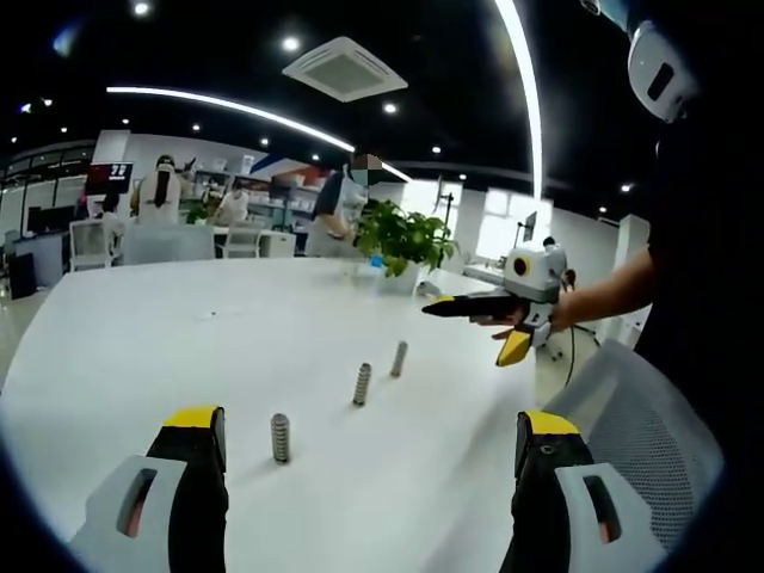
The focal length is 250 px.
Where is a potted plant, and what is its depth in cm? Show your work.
Location: (412, 241)
Edge pixels: (374, 208), (426, 267)
Size in pixels = √((426 − 374)² + (267 − 208)²) = 79 px
Real size ≈ 29.3 cm
Distance from the camera = focal length × real size / size in pixels = 250 × 29.3 / 79 = 92.7 cm
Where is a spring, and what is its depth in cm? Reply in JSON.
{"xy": [364, 375], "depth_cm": 28.0}
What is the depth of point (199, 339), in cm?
34.1
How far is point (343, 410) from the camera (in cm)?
27.9
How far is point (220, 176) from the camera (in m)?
3.769
